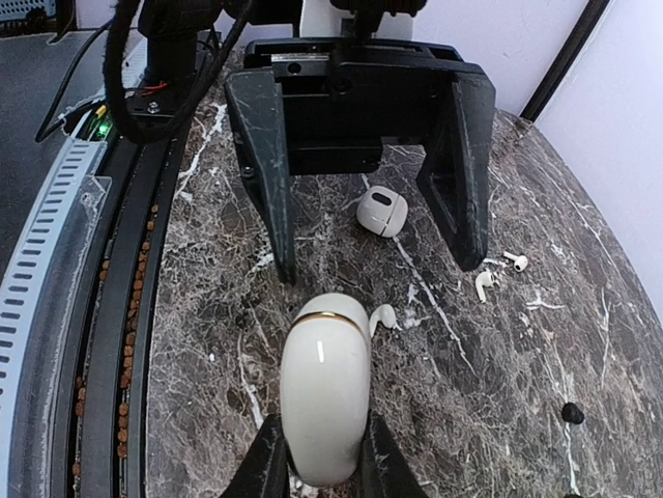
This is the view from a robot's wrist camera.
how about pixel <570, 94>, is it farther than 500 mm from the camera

yes

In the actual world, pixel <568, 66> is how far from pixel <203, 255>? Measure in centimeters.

approx 85.6 cm

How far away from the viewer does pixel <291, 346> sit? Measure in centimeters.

It's 8.1 cm away.

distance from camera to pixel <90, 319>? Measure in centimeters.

Roughly 20.7 cm from the viewpoint.

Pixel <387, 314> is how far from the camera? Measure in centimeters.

Its depth is about 25.8 cm.

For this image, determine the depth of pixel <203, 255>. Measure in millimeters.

259 mm, roughly.

